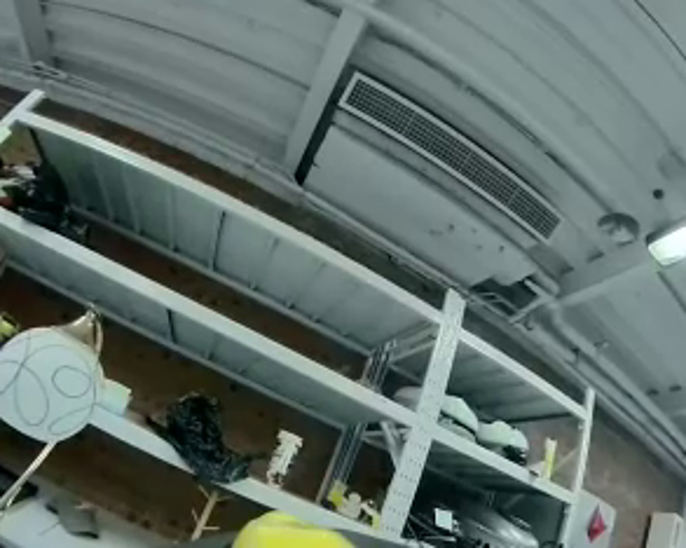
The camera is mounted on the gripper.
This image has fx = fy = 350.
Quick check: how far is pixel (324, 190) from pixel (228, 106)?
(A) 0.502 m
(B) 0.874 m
(B) 0.874 m
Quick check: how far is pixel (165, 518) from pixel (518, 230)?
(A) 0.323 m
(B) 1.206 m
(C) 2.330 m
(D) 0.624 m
(C) 2.330 m
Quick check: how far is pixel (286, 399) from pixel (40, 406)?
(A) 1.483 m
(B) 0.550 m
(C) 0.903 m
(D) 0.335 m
(A) 1.483 m
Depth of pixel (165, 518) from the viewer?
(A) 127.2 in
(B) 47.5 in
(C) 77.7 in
(B) 47.5 in
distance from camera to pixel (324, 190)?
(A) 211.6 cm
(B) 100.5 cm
(A) 211.6 cm
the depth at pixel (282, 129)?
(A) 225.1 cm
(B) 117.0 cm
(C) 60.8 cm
(A) 225.1 cm
